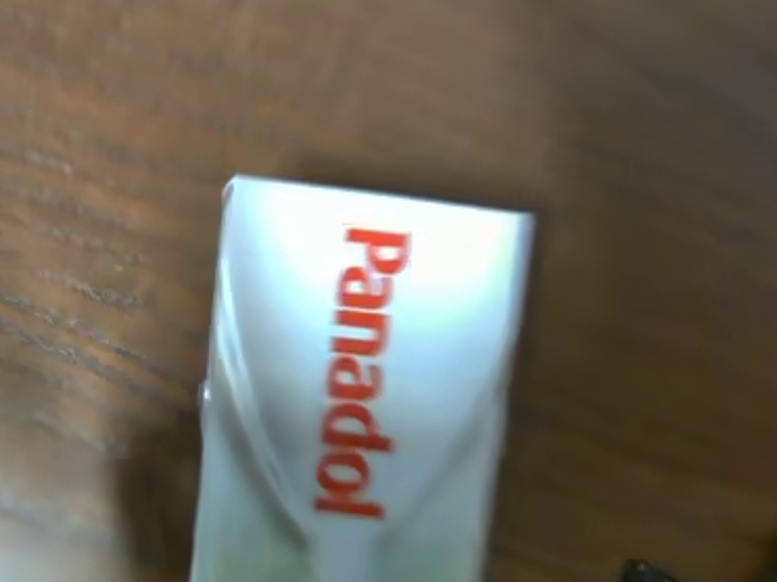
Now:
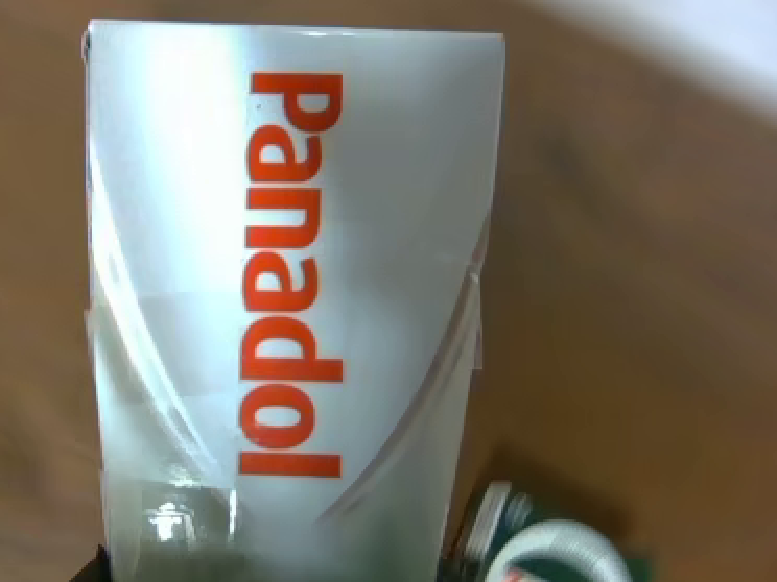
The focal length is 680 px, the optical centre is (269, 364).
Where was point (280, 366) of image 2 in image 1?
moved
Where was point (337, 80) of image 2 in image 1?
moved
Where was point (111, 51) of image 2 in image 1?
moved
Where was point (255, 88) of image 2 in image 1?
moved
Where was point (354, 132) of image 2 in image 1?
moved
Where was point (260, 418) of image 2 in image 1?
moved
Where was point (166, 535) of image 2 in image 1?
moved
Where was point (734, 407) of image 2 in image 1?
out of view
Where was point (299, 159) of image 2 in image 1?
moved
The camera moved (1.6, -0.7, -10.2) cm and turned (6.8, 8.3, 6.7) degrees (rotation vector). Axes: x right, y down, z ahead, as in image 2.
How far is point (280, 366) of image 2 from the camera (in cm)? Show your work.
Same point in image 1: it moved, so can't triangulate
Estimated depth ≈ 8.2 cm
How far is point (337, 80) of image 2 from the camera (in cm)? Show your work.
Same point in image 1: it moved, so can't triangulate
Estimated depth ≈ 8.2 cm
